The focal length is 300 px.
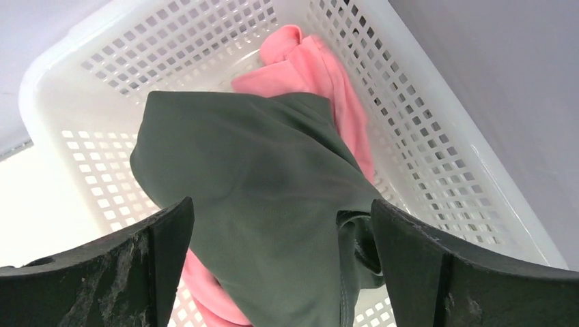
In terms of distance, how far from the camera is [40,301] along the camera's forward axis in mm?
56

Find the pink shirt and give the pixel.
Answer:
[306, 65]

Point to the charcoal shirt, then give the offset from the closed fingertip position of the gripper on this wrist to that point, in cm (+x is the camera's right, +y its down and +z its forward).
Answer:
[259,184], offset (-1.6, -0.8, 4.8)

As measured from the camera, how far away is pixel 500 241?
8.30 inches

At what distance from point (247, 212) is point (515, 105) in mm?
205

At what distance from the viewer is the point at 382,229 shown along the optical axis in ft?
0.436

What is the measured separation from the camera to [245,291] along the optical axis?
0.193m

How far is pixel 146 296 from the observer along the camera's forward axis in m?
0.098

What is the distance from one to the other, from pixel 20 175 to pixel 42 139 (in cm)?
16.0

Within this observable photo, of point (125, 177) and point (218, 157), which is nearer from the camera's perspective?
point (218, 157)

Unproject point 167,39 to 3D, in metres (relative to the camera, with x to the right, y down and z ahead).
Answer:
(-0.104, -0.108, 0.249)

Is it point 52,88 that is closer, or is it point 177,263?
point 177,263

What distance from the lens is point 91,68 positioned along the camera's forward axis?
233mm

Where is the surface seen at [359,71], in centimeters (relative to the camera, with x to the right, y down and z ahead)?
(6.2, -8.4, 26.2)

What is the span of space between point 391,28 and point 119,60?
8.48 inches

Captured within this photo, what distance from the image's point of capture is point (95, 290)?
2.83 inches

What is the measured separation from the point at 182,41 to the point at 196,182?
139mm

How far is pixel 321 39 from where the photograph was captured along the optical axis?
267 mm

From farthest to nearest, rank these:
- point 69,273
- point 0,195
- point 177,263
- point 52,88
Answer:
point 0,195, point 52,88, point 177,263, point 69,273
